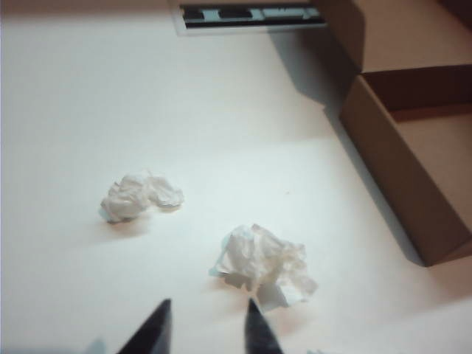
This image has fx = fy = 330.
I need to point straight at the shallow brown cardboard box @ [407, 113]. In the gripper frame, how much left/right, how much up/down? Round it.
To line the gripper up with the shallow brown cardboard box @ [407, 113] in its own frame, it should move 21 cm right and 5 cm down.
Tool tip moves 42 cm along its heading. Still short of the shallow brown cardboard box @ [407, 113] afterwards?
no
